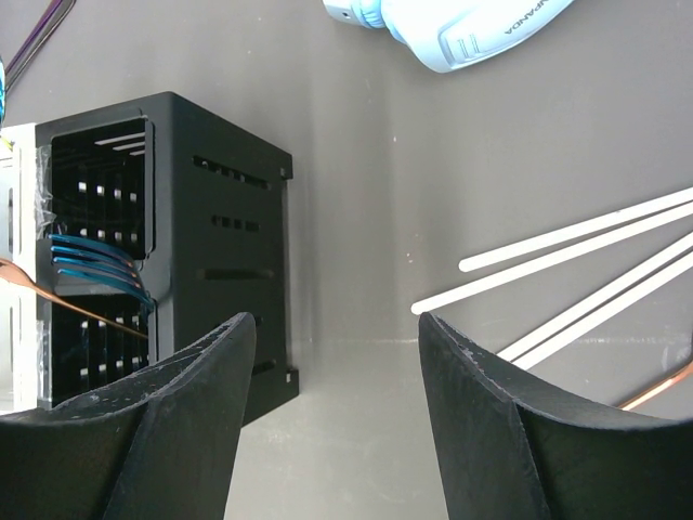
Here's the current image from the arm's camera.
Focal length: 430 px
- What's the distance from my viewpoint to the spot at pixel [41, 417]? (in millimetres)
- The distance from the camera to the spot at pixel [41, 417] is 60 mm.
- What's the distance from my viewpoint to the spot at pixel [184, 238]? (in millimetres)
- The distance from the camera to the spot at pixel [184, 238] is 221 mm.
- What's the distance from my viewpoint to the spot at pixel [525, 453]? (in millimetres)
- The distance from the camera to the spot at pixel [525, 453] is 64 mm.
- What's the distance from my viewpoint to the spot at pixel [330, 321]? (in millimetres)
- The distance from the camera to the spot at pixel [330, 321] is 322 mm.
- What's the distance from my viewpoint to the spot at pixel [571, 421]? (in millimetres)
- The distance from the camera to the spot at pixel [571, 421] is 59 mm.
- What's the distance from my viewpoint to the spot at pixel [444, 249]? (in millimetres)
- The distance from the camera to the spot at pixel [444, 249] is 292 mm.
